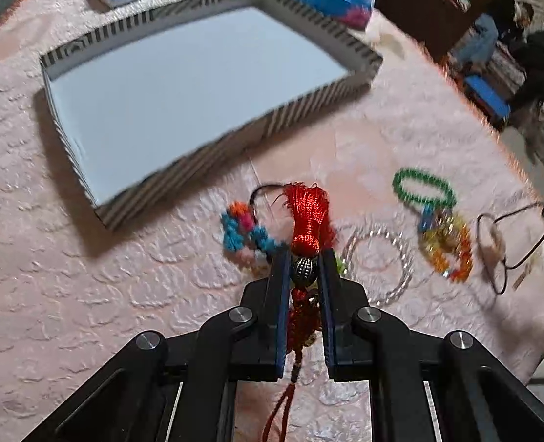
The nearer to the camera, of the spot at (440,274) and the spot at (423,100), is the spot at (440,274).
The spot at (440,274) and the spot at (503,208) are 0.145 metres apart.
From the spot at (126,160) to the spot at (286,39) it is 0.255 metres.
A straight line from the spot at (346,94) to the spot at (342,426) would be 0.315 metres long.
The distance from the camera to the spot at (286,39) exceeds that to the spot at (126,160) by 0.111 metres.
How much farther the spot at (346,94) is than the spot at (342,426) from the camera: 0.139 metres.
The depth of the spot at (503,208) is 0.275 metres.
